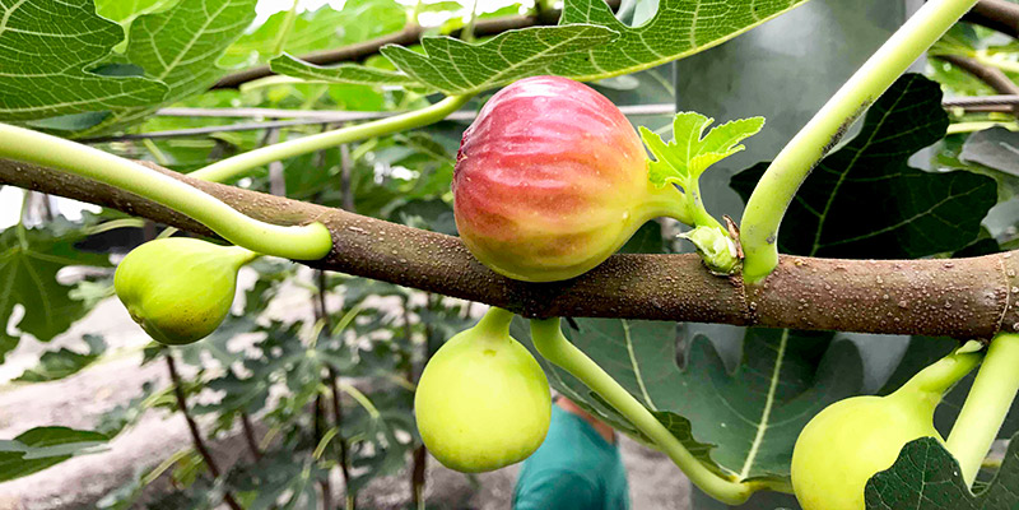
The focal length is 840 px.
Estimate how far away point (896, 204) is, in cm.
27.7
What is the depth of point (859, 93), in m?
0.185
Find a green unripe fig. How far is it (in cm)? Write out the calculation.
Pixel: (483, 399)
Opposite edges: (470, 472), (497, 309)
Size in pixels = √((497 − 470)² + (472 − 309)²) = 165 px
Real size ≈ 4.3 cm
Depth = focal length × real size / size in pixels = 840 × 4.3 / 165 = 21.9 cm
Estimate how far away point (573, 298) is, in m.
0.208
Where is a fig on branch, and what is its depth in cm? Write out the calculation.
Pixel: (554, 181)
Opposite edges: (452, 184), (674, 186)
Size in pixels = √((674 − 452)² + (186 − 184)²) = 222 px
Real size ≈ 5.0 cm
Depth = focal length × real size / size in pixels = 840 × 5.0 / 222 = 18.9 cm
